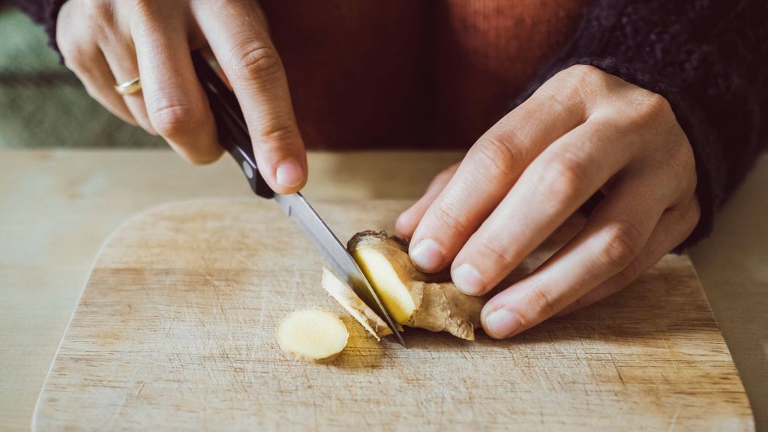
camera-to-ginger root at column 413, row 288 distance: 35.5 centimetres
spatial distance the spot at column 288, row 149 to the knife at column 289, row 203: 3.2 centimetres
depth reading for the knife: 39.2 centimetres
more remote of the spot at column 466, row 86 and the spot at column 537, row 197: the spot at column 466, row 86
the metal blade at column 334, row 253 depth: 37.6 centimetres
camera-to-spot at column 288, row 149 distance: 36.8 centimetres
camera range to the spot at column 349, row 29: 47.3 centimetres
